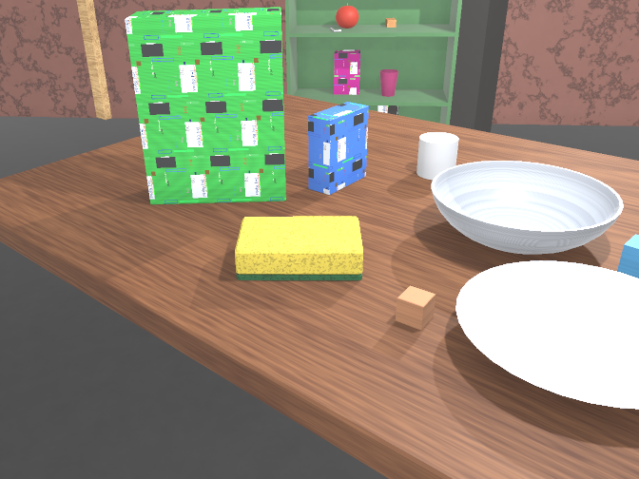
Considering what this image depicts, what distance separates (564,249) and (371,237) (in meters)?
0.181

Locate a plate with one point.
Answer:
[588, 334]

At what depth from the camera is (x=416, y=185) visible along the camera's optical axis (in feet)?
2.455

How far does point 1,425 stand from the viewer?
142.3 cm

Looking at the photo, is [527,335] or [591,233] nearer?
[527,335]

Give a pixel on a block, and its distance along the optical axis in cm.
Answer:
(415,307), 47.7 cm

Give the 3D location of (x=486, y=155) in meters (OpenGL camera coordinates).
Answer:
(0.229, 0.116, -0.844)

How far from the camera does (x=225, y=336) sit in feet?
1.551

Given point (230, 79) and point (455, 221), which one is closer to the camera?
point (455, 221)

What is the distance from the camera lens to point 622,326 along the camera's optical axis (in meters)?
0.484

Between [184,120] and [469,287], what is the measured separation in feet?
1.166

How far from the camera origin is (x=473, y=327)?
0.455 meters

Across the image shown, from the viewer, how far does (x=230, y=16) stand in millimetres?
609

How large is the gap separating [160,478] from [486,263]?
3.305 feet

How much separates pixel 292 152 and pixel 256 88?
22.1 centimetres

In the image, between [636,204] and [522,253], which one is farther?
[636,204]

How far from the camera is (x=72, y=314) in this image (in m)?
1.845

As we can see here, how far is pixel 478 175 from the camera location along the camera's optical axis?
68.3cm

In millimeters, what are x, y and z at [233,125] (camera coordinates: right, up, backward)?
(-95, 126, -661)

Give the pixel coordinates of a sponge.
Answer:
(300, 248)
